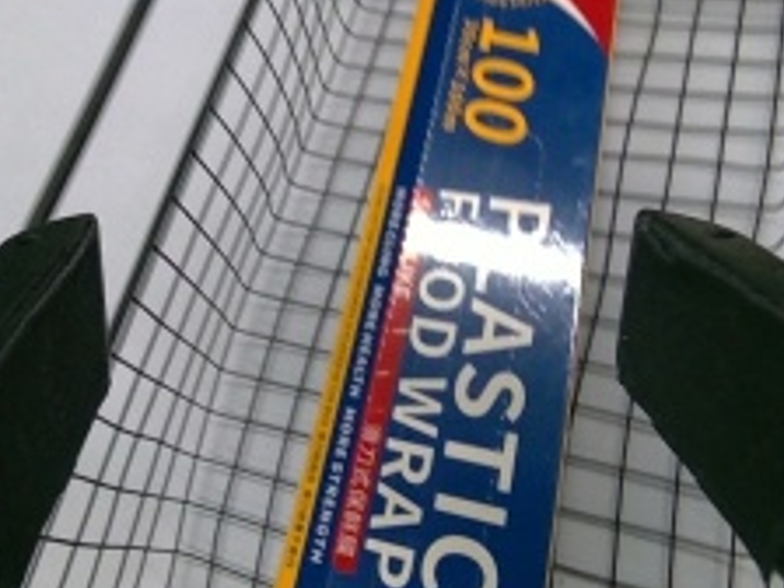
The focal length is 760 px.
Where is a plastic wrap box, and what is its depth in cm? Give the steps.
Position in the image: (470, 313)
Edge pixels: (367, 235), (582, 261)
Apparent size = sqrt((582 - 367)^2 + (261 - 235)^2) = 217 px
Physical size: about 4.8 cm
Distance from the camera = focal length * physical size / apparent size = 760 * 4.8 / 217 = 16.8 cm
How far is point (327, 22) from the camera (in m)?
0.292
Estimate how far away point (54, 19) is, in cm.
34.0
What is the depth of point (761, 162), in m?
0.219
